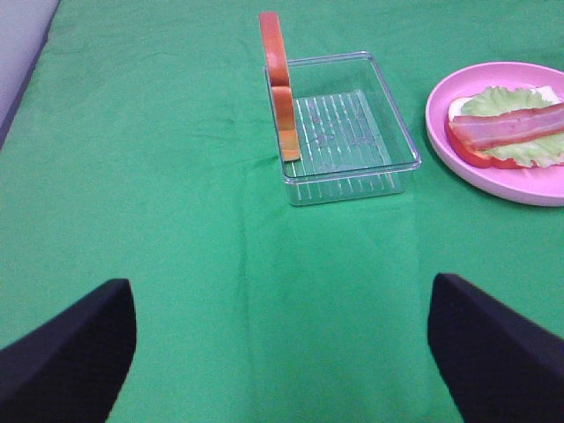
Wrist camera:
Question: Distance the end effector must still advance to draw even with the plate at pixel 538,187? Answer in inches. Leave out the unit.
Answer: 12.1

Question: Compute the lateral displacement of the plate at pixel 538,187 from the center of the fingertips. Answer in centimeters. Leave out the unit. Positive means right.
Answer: 26.2

